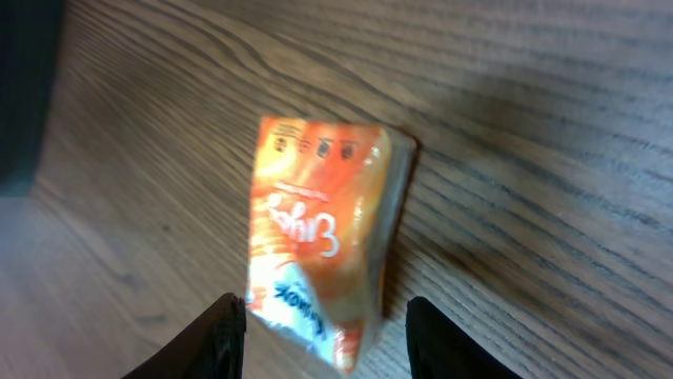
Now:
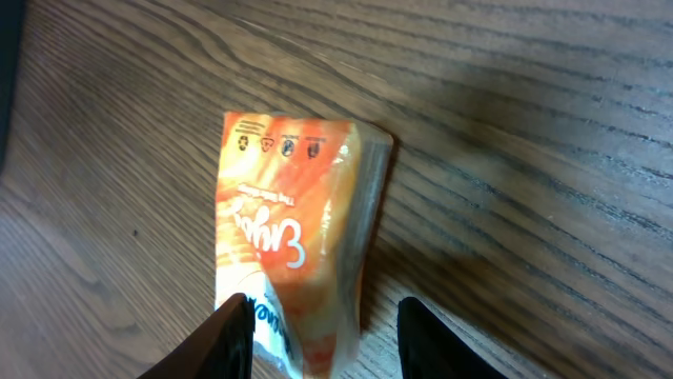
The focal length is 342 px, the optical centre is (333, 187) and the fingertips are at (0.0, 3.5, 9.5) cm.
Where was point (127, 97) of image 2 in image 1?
[161, 101]
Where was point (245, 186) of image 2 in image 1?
[282, 184]
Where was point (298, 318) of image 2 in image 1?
[331, 302]
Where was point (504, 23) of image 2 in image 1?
[519, 40]
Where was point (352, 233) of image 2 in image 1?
[379, 227]
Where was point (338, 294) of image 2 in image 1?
[366, 281]
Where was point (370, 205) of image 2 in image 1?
[394, 203]
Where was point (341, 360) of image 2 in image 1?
[367, 343]
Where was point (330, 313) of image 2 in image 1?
[360, 297]
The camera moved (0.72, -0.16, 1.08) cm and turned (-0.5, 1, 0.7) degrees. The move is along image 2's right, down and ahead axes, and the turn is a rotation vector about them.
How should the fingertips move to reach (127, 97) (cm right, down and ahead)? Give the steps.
In image 1: (161, 101)
Lens distortion: small
With the camera's turn undone = (161, 101) rotated by (0.5, -1, -0.7) degrees = (152, 99)
Shift in x = 152 − 127 = 25 px
Pixels from centre = 152 − 333 = -181 px
Depth = (focal length × move right − pixels from centre × move ahead) ÷ shift = (342 × 0.72 − (-181) × 1.08) ÷ 25 = (246.24 − (-195.48)) ÷ 25 = 441.72 ÷ 25 = 17.7 cm
Right of the camera = (x − centre x) × depth ÷ focal length = (127 − 333) × 17.7 ÷ 342 = -10.7 cm
Down from the camera = (y − centre y) × depth ÷ focal length = (97 − 187) × 17.7 ÷ 342 = -4.7 cm
Offset = (right, down, depth) − fingertips = (-10.7, -4.7, 17.7) − (0.0, 3.5, 9.5) = (-10.7, -8.2, 8.2) cm
Is that point where the fingertips would close? no
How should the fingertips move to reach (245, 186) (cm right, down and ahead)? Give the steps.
In image 1: (282, 184)
Lens distortion: small
With the camera's turn undone = (282, 184) rotated by (0.5, -1, -0.7) degrees = (276, 182)
Shift in x = 276 − 245 = 31 px
Pixels from centre = 276 − 333 = -57 px
Depth = (focal length × move right − pixels from centre × move ahead) ÷ shift = (342 × 0.72 − (-57) × 1.08) ÷ 31 = (246.24 − (-61.56)) ÷ 31 = 307.8 ÷ 31 = 9.9 cm
Right of the camera = (x − centre x) × depth ÷ focal length = (245 − 333) × 9.9 ÷ 342 = -2.5 cm
Down from the camera = (y − centre y) × depth ÷ focal length = (186 − 187) × 9.9 ÷ 342 = 0.0 cm
Offset = (right, down, depth) − fingertips = (-2.5, 0.0, 9.9) − (0.0, 3.5, 9.5) = (-2.5, -3.5, 0.4) cm
Is that point where the fingertips would close? no
